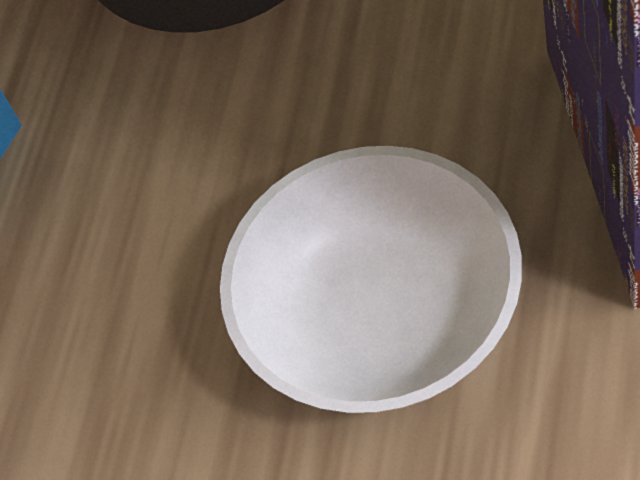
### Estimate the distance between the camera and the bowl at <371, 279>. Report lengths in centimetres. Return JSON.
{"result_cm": 42.3}

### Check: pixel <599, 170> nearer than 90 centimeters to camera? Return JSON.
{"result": true}

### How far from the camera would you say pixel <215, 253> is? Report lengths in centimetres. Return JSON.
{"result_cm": 44.1}

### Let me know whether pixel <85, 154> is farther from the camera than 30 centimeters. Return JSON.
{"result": true}

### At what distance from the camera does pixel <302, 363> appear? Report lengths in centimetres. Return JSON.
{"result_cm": 41.0}

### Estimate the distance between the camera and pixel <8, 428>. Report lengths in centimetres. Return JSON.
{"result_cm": 42.4}

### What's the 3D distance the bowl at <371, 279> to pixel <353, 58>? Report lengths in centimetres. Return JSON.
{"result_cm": 8.0}

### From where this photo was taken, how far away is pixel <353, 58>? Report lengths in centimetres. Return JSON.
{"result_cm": 46.8}

